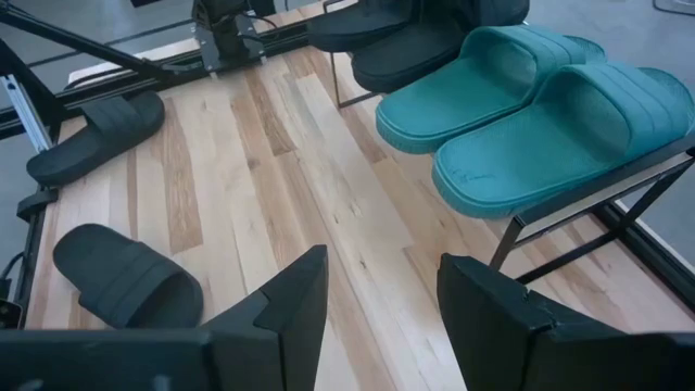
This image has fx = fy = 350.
Please estimate the fingertips' distance from the teal slide @ <483, 87>. Answer in mm.
Answer:
Approximately 313 millimeters.
State the distance between the gripper fingertips and the black slide @ <138, 289>. Answer in mm.
Answer:
Approximately 390 millimeters.
